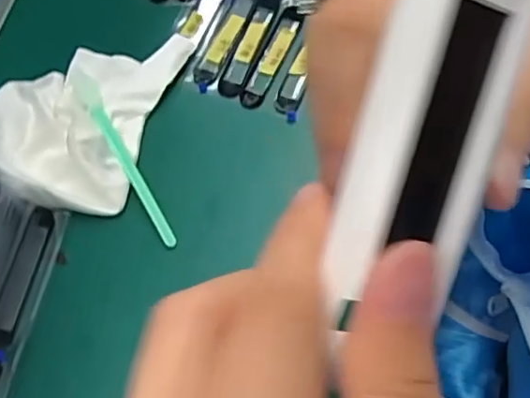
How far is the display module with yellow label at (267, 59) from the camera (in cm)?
35.1
